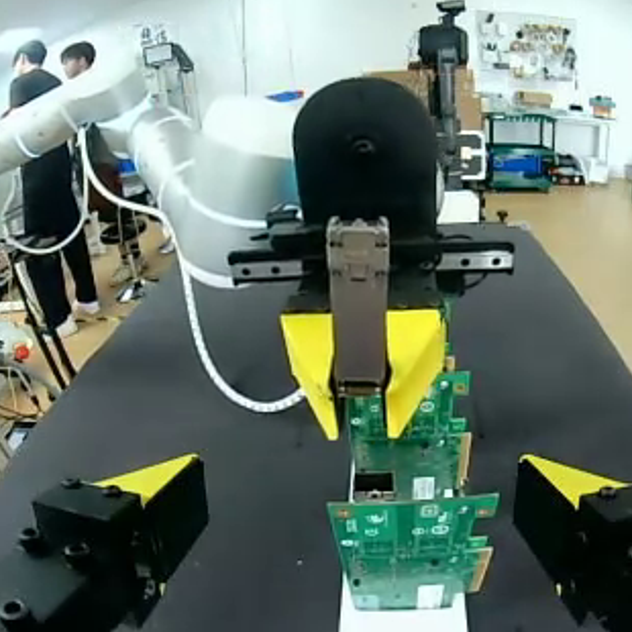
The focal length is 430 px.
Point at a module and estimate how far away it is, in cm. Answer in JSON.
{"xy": [357, 302], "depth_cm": 10.4}
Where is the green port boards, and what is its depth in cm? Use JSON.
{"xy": [408, 520], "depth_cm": 15.2}
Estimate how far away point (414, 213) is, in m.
0.202
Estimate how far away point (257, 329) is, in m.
0.549
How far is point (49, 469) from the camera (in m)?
0.332
